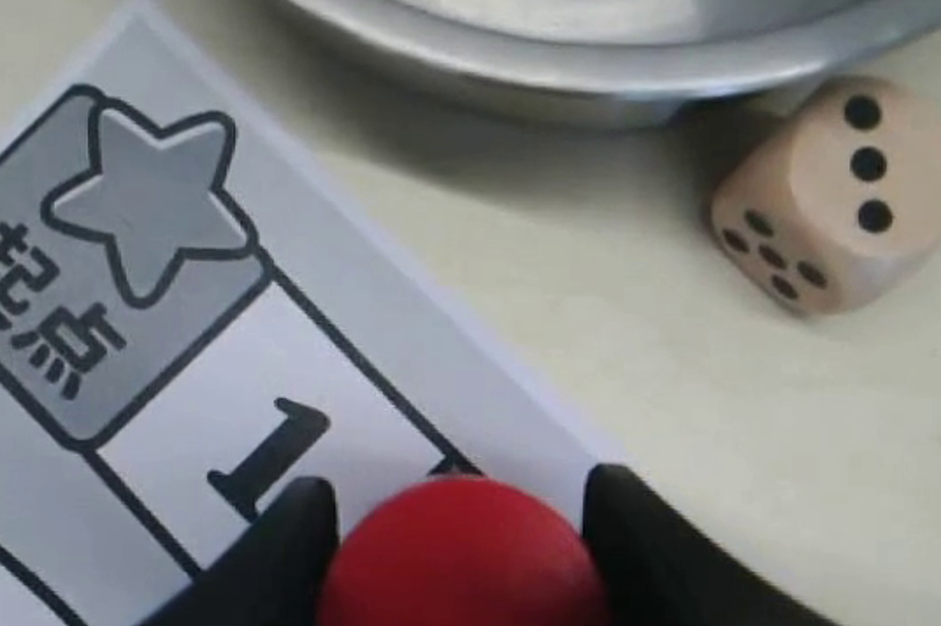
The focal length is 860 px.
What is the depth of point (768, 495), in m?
0.152
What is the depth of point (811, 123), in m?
0.132
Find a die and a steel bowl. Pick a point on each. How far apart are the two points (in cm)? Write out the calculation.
Die: pixel (861, 184), depth ~ 13.0 cm
Steel bowl: pixel (564, 46), depth ~ 11.8 cm
Gap across the image ~ 4.9 cm
Depth gap = 13.0 - 11.8 = 1.2 cm
Straight-line distance = sqrt(gap across the image**2 + depth gap**2) = sqrt(4.9**2 + 1.2**2) = 5.0 cm
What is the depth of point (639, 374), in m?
0.156
